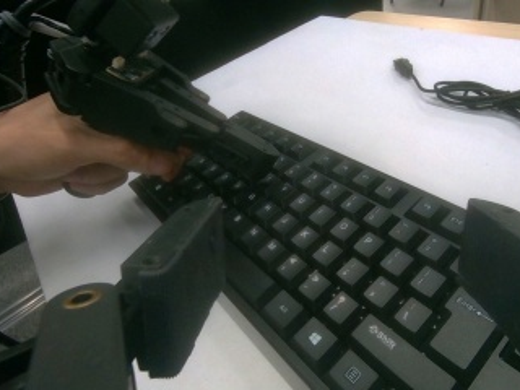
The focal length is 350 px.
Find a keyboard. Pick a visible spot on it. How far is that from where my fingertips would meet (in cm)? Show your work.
Where the fingertips would meet: at (337, 215), depth ~ 11.2 cm
Keyboard: at (345, 288), depth ~ 18.4 cm
Ahead = object depth - fingertip depth = 18.4 - 11.2 = 7.2 cm
Right of the fingertips ~ 1.0 cm
Down from the fingertips ~ 4.2 cm
Distance = sqrt(ahead**2 + right**2 + down**2) = sqrt(7.2**2 + 1.0**2 + 4.2**2) = 8.4 cm
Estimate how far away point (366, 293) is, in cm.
17.5
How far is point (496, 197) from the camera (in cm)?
23.1
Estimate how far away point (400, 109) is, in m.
0.332
